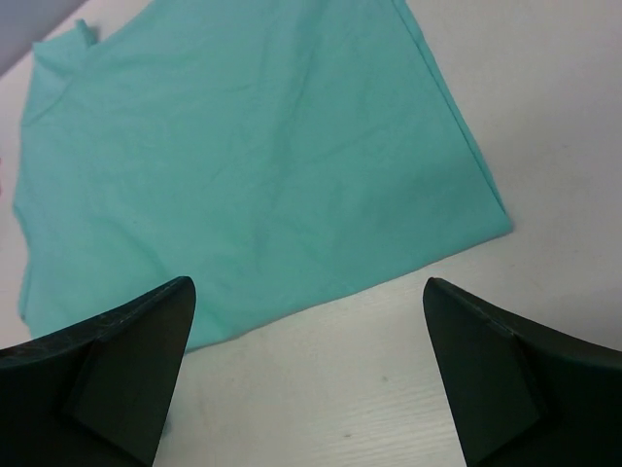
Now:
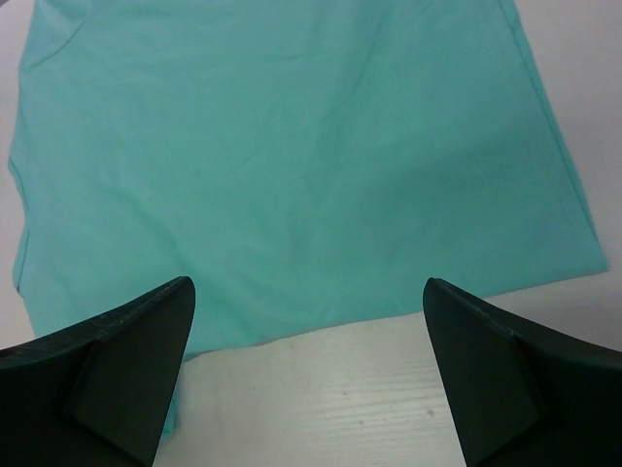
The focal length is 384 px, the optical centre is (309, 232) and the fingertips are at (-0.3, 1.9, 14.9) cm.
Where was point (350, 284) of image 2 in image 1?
[306, 273]
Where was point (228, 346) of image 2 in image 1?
[207, 343]
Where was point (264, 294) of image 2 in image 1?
[235, 292]
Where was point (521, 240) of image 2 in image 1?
[441, 215]
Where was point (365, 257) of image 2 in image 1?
[317, 247]
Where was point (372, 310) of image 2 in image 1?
[326, 294]
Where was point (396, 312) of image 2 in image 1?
[345, 293]
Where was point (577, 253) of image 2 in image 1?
[488, 220]
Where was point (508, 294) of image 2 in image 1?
[437, 263]
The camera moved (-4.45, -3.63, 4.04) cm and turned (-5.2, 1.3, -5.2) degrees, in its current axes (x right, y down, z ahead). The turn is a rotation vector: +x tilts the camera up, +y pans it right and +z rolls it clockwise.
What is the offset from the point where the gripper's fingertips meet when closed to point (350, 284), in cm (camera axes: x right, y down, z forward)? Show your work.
Same point in image 1: (306, 273)
Lens distortion: small
With the camera's turn undone = (306, 273) rotated by (5.2, -1.3, 5.2) degrees = (295, 237)
Shift in x = 295 − 350 = -55 px
Pixels from centre = 295 − 309 = -14 px
Depth = (focal length × move right − pixels from centre × move ahead) / shift = (384 × (-4.45) − (-14) × 4.04) / (-55) = (-1708.8 − (-56.56)) / (-55) = -1652.24 / (-55) = 30.0 cm
Right of the camera = (x − centre x) × depth / focal length = (350 − 309) × 30.0 / 384 = 3.2 cm
Down from the camera = (y − centre y) × depth / focal length = (284 − 232) × 30.0 / 384 = 4.1 cm
Offset = (right, down, depth) − fingertips = (3.2, 4.1, 30.0) − (-0.3, 1.9, 14.9) = (3.5, 2.2, 15.1) cm
If I closed now, would that point be between the fingertips? no
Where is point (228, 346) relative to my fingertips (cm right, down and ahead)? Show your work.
Same point in image 1: (207, 343)
Lens distortion: small
With the camera's turn undone = (207, 343) rotated by (5.2, -1.3, 5.2) degrees = (192, 297)
Shift in y = 297 − 346 = -49 px
Pixels from centre = 297 − 232 = 65 px
Depth = (focal length × move down − pixels from centre × move ahead) / shift = (384 × (-3.63) − 65 × 4.04) / (-49) = (-1393.92 − 262.6) / (-49) = -1656.52 / (-49) = 33.8 cm
Right of the camera = (x − centre x) × depth / focal length = (228 − 309) × 33.8 / 384 = -7.1 cm
Down from the camera = (y − centre y) × depth / focal length = (346 − 232) × 33.8 / 384 = 10.0 cm
Offset = (right, down, depth) − fingertips = (-7.1, 10.0, 33.8) − (-0.3, 1.9, 14.9) = (-6.8, 8.1, 18.9) cm
If I closed now, would that point be between the fingertips? no
